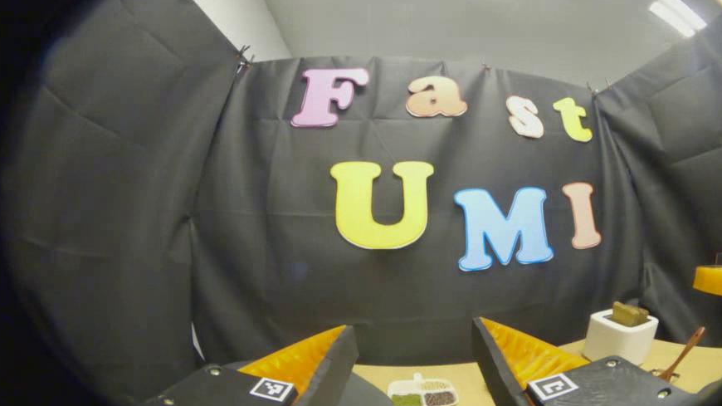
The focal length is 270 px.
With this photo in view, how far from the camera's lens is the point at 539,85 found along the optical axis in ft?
3.37

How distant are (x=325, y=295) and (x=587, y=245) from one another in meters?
1.03

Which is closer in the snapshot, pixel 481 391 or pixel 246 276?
pixel 481 391

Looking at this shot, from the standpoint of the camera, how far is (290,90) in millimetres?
1049

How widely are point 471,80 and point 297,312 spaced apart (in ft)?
4.25

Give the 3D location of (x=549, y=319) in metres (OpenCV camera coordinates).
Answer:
(0.694, 0.528, 0.734)

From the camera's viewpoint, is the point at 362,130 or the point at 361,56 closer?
the point at 362,130

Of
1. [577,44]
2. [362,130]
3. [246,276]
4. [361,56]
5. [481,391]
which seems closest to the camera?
[481,391]

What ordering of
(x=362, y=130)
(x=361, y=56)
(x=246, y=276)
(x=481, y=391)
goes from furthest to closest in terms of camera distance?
1. (x=361, y=56)
2. (x=362, y=130)
3. (x=246, y=276)
4. (x=481, y=391)

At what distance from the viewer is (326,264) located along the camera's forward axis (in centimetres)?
82.8

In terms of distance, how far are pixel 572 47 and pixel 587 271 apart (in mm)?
2608

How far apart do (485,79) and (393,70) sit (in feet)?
1.45

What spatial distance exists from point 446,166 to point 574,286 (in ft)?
2.52

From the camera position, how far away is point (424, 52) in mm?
2317

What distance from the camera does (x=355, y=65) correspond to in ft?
3.64

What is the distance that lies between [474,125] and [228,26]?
2.14 m

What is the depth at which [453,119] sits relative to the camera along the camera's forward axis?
0.96 meters

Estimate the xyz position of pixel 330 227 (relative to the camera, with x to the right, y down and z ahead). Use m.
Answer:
(-0.101, 0.092, 0.861)

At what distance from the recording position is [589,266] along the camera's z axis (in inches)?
29.73

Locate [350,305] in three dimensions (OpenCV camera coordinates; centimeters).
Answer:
(-4.5, 37.2, 79.4)

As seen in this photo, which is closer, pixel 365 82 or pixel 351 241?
pixel 351 241

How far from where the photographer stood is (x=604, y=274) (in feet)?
2.39

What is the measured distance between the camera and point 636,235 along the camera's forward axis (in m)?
0.71
